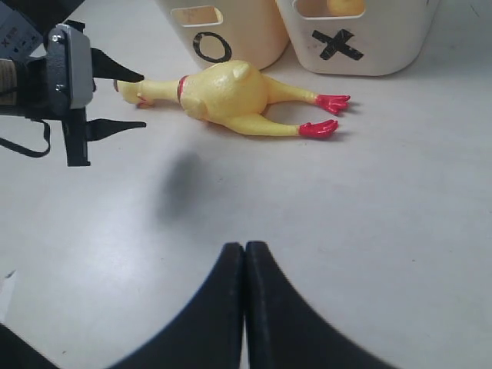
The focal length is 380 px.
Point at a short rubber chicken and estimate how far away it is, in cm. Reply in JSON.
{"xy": [229, 94], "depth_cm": 45.8}
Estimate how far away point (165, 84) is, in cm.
55.4
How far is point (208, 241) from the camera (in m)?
0.417
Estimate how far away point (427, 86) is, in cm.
43.4
